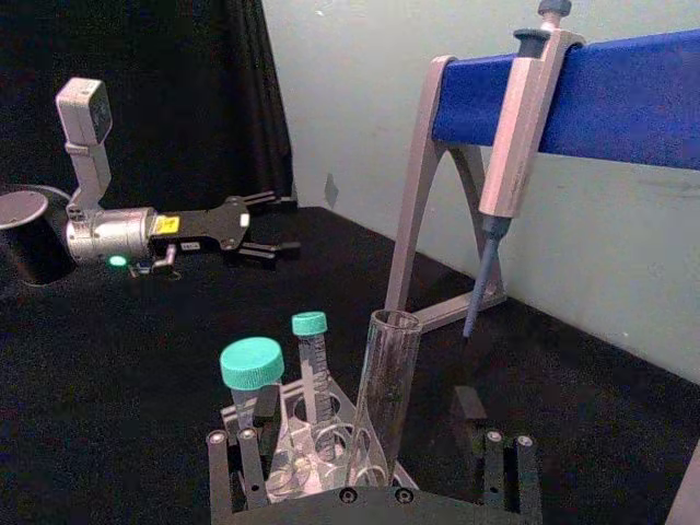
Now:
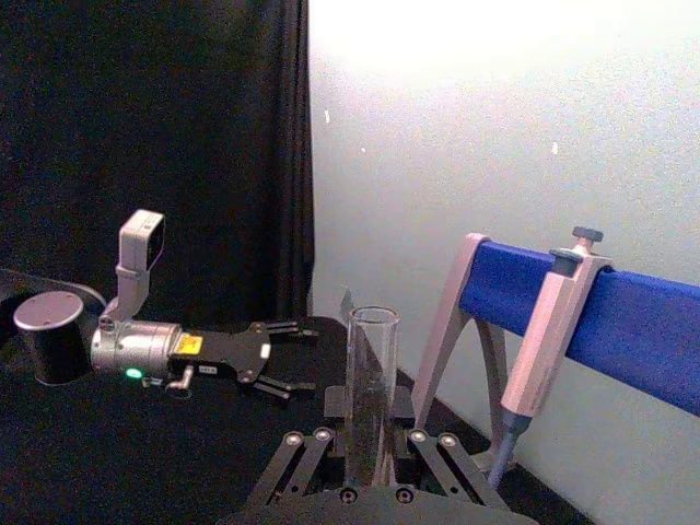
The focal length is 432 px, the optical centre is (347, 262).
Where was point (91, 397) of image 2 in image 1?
[91, 305]
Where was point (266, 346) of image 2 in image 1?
[245, 215]
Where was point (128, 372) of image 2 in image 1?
[112, 260]
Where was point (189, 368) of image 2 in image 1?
[171, 246]
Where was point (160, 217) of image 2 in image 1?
[98, 83]
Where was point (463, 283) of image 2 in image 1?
[433, 111]
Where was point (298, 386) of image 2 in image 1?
[282, 247]
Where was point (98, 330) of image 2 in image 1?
[70, 222]
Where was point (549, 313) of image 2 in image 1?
[518, 102]
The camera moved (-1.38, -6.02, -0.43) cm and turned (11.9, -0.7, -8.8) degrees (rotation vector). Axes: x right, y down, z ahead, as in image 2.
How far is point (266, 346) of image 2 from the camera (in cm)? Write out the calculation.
Match in image 1: (245, 215)
Lens distortion: small
Without the rotation = (245, 215) rotated by (-11.9, 0.7, 8.8) degrees = (252, 290)
Disparity in y = 290 − 346 = -56 px
Pixels from centre = 290 − 262 = 28 px
Depth = (focal length × move down − pixels from centre × move ahead) / disparity = (432 × (-6.02) − 28 × (-0.43)) / (-56) = (-2600.64 − (-12.04)) / (-56) = -2588.6 / (-56) = 46.2 cm
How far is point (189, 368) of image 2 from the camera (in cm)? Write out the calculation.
Match in image 1: (171, 246)
Lens distortion: small
Without the rotation = (171, 246) rotated by (-11.9, 0.7, 8.8) degrees = (173, 309)
Disparity in y = 309 − 368 = -59 px
Pixels from centre = 309 − 262 = 47 px
Depth = (focal length × move down − pixels from centre × move ahead) / disparity = (432 × (-6.02) − 47 × (-0.43)) / (-59) = (-2600.64 − (-20.21)) / (-59) = -2580.43 / (-59) = 43.7 cm
